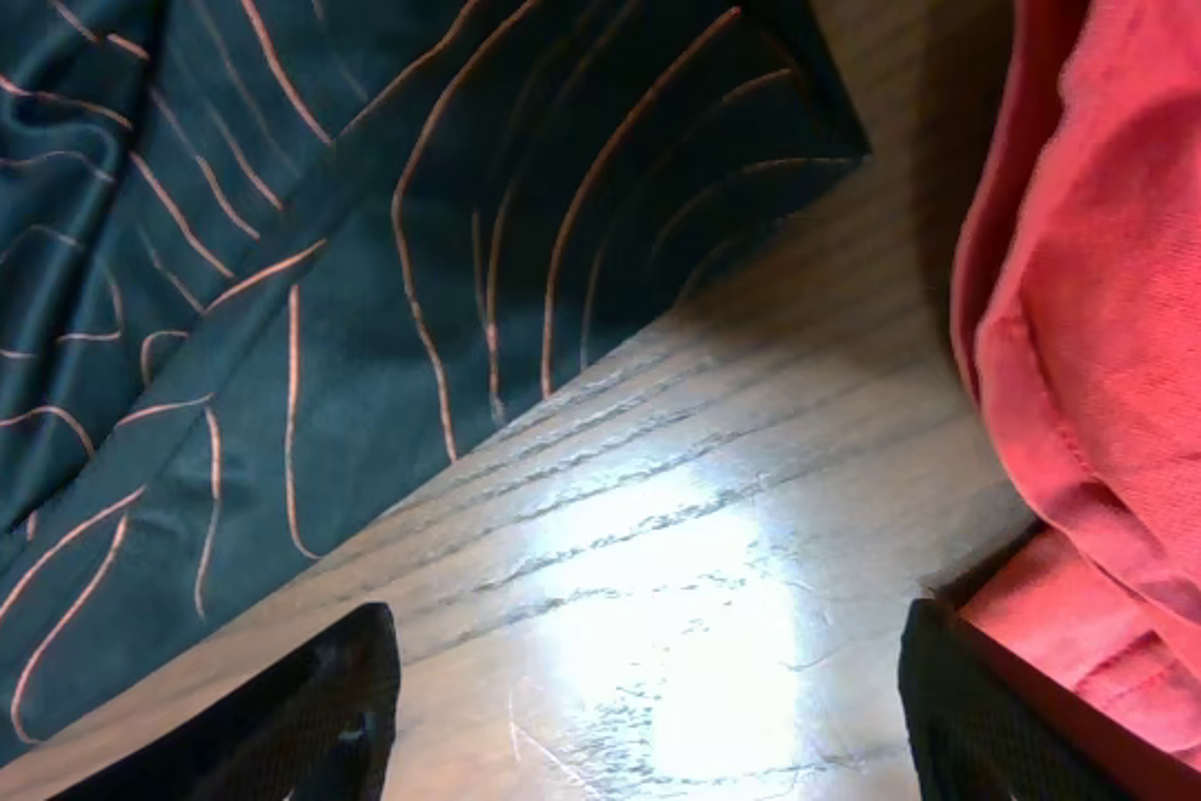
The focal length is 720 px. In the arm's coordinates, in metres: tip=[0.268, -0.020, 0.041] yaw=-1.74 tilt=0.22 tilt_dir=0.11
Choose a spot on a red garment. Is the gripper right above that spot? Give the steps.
Red garment: at (1157, 292)
Going straight down, the gripper lands at: (663, 504)
Offset right in the picture ≈ 0.080 m
Offset up in the picture ≈ 0.046 m
Picture right, in the arm's axes = (cos(yaw), sin(yaw)) = (cos(-1.74), sin(-1.74)) = (-0.168, -0.986)
Picture up, in the arm's axes = (-sin(yaw), cos(yaw)) = (0.986, -0.168)
Move = offset right * picture right + offset up * picture up = 0.080 * (-0.168, -0.986) + 0.046 * (0.986, -0.168) = (0.032, -0.087) m
New position = tip + move = (0.268, -0.020) + (0.032, -0.087) = (0.300, -0.107) m
Length of the move = sqrt(0.032^2 + (-0.087)^2) = 0.093 m
Lined up (within 0.02 m)? 0.093 >= 0.02, so no
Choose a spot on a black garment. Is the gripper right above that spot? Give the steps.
Black garment: at (319, 219)
Going straight down, the gripper lands at: (663, 504)
Offset right in the picture ≈ -0.062 m
Offset up in the picture ≈ 0.057 m
Picture right, in the arm's axes = (cos(yaw), sin(yaw)) = (cos(-1.74), sin(-1.74)) = (-0.168, -0.986)
Picture up, in the arm's axes = (-sin(yaw), cos(yaw)) = (0.986, -0.168)
Move = offset right * picture right + offset up * picture up = -0.062 * (-0.168, -0.986) + 0.057 * (0.986, -0.168) = (0.067, 0.052) m
New position = tip + move = (0.268, -0.020) + (0.067, 0.052) = (0.335, 0.032) m
Length of the move = sqrt(0.067^2 + 0.052^2) = 0.085 m
Lined up (within 0.02 m)? 0.085 >= 0.02, so no
